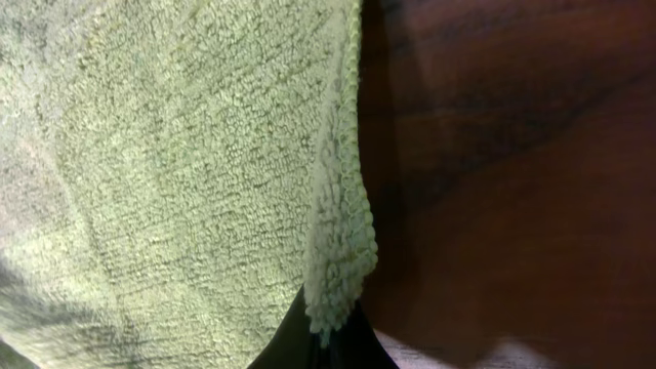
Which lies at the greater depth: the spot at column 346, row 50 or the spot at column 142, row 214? The spot at column 142, row 214.
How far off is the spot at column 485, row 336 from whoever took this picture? 0.079 m.
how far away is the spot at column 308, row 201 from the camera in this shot 0.086 m.
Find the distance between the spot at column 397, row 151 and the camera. 0.080 m.
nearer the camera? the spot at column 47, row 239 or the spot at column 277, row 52 The spot at column 277, row 52.
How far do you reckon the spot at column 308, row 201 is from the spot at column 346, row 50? 0.038 m.
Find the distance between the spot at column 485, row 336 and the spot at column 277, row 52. 0.087 m.
